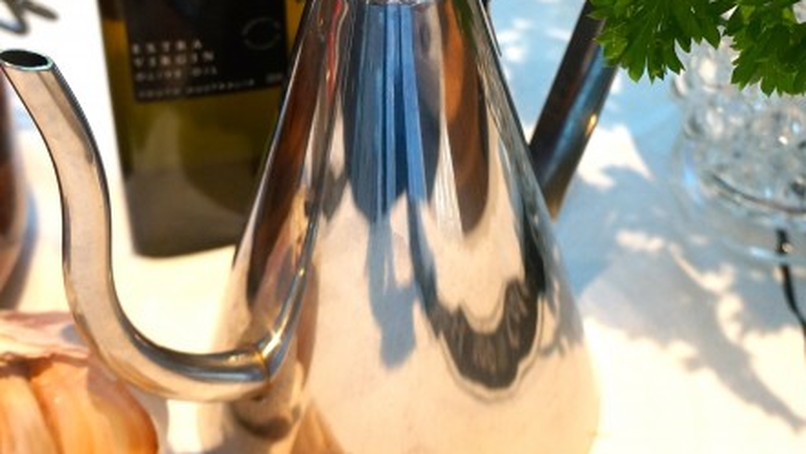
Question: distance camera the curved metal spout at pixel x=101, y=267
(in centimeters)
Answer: Close to 32.3 centimeters.

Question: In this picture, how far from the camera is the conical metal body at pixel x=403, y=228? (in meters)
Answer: Maybe 0.330 meters.

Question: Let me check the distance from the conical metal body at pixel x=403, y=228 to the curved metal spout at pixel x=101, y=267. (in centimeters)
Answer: ~5.0 centimeters

